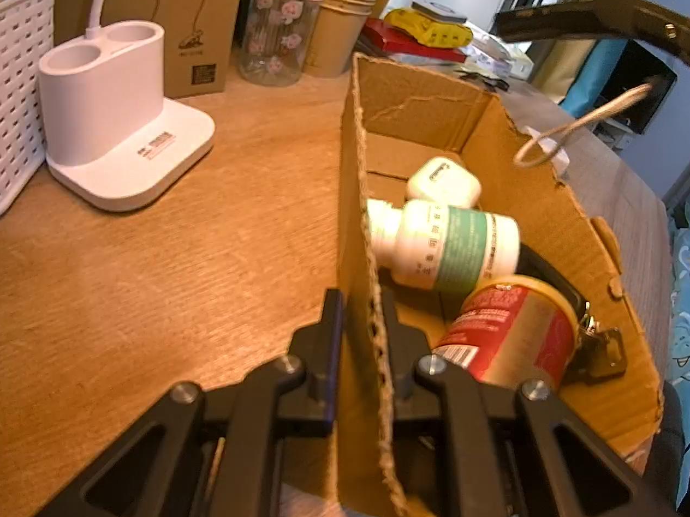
how long is the green label actually, not in the image
A. 0.037 m
B. 0.018 m
Answer: A
Give me the range from the camera to the bottle at pixel column 431, row 245.
A. 0.303 m
B. 0.139 m
Answer: B
